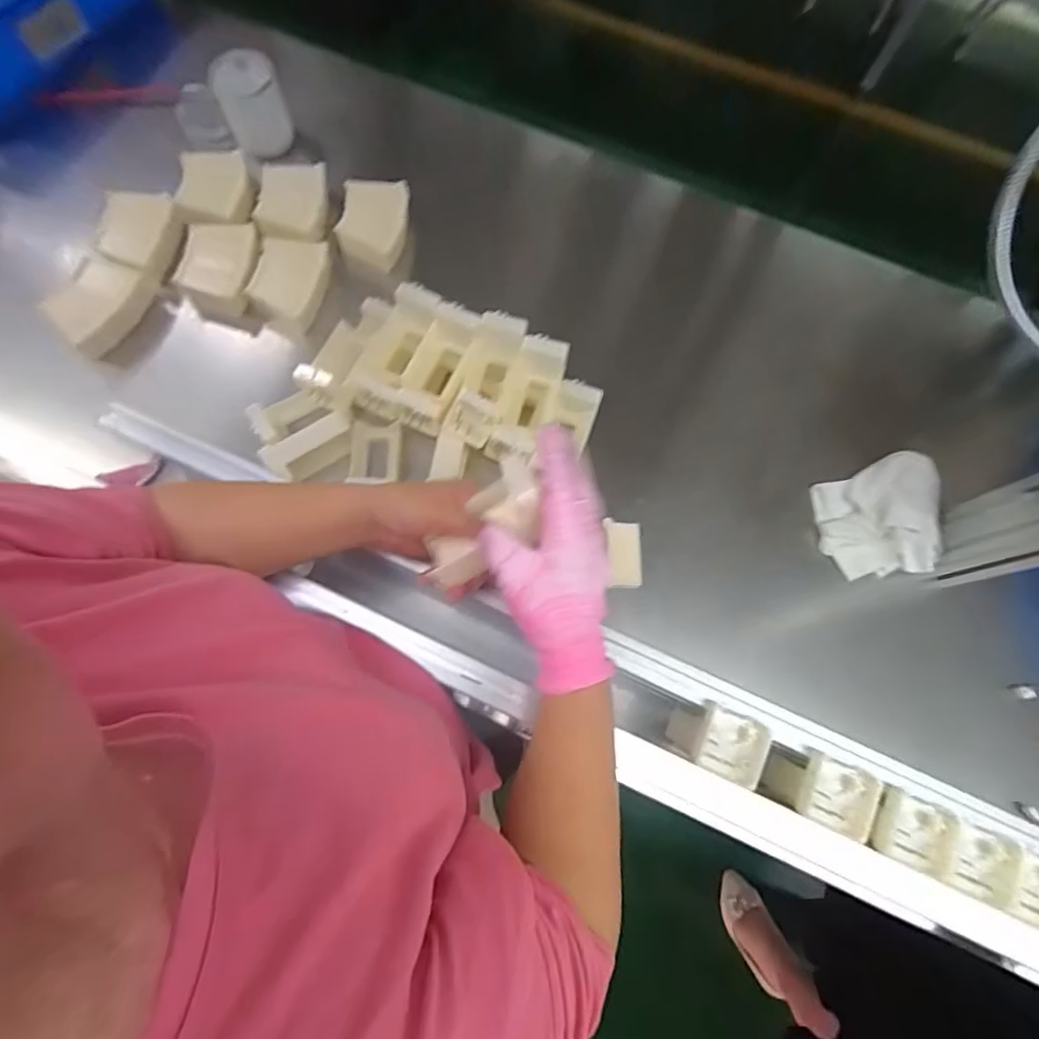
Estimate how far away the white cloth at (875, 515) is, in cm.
63.0
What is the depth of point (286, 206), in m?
0.69
